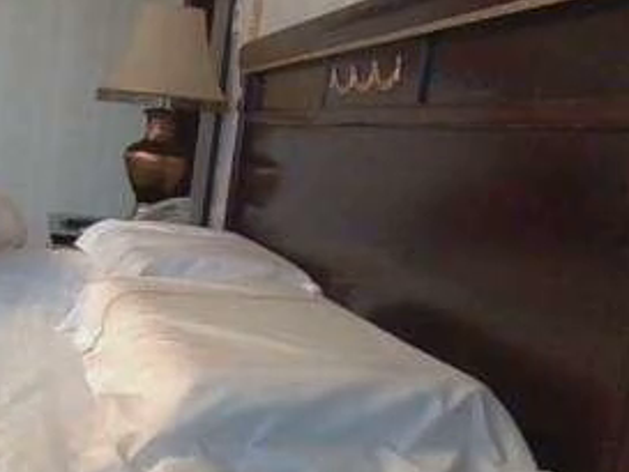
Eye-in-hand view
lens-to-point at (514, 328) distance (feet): 3.7
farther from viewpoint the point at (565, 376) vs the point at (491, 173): point at (491, 173)
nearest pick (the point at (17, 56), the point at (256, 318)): point at (256, 318)
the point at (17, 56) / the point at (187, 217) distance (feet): 5.9
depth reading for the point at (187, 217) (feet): 9.0
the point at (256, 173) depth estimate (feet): 7.9
